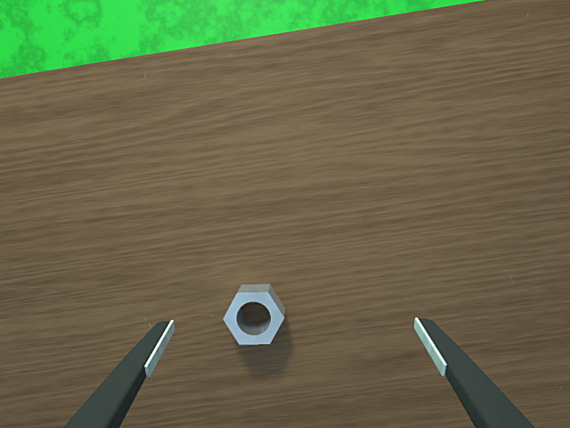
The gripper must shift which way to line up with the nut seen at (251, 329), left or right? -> Left
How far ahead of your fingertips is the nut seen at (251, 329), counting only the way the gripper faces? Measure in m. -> 0.062 metres
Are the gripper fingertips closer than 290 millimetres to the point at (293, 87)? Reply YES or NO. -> YES
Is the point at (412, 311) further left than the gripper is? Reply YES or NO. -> NO
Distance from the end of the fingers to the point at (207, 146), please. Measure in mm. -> 126 millimetres
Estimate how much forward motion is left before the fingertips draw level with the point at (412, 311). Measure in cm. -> 7.2 centimetres
